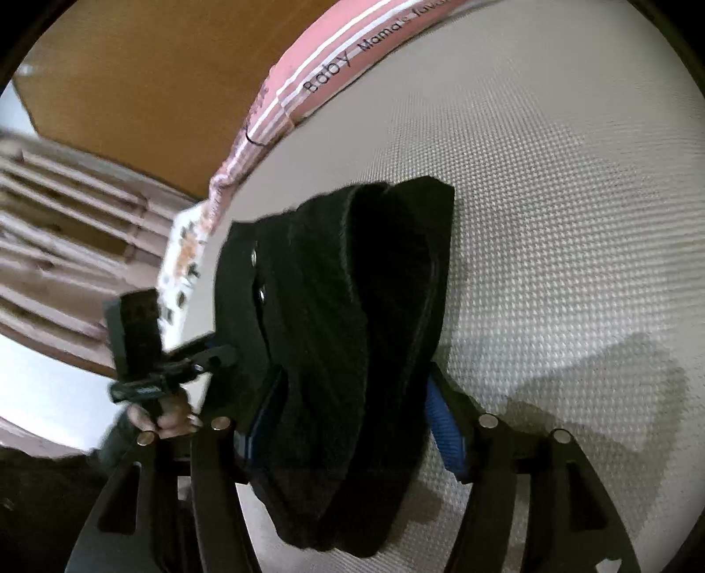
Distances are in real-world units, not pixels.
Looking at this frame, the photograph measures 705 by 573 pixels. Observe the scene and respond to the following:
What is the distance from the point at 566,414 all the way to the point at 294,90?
0.498 meters

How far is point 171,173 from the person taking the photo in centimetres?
91.3

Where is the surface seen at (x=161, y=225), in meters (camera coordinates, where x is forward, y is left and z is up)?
(1.030, 0.911, 0.352)

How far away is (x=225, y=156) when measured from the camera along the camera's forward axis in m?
0.810

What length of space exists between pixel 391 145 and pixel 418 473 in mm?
220

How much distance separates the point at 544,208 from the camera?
0.092 meters

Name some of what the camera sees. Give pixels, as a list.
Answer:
- pants (344, 286)

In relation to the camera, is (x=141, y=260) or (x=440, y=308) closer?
(x=440, y=308)

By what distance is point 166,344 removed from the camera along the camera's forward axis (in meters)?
0.729

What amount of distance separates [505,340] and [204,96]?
0.869 meters

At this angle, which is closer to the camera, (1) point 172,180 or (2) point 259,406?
(2) point 259,406

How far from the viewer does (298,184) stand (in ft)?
1.017

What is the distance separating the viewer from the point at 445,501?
87mm

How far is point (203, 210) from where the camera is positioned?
81.2cm

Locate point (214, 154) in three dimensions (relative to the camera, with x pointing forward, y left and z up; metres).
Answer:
(0.796, 0.502, 0.531)

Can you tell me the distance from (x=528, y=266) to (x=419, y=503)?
0.113 m

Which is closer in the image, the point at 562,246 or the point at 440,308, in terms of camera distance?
the point at 562,246

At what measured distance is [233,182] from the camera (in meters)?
0.620
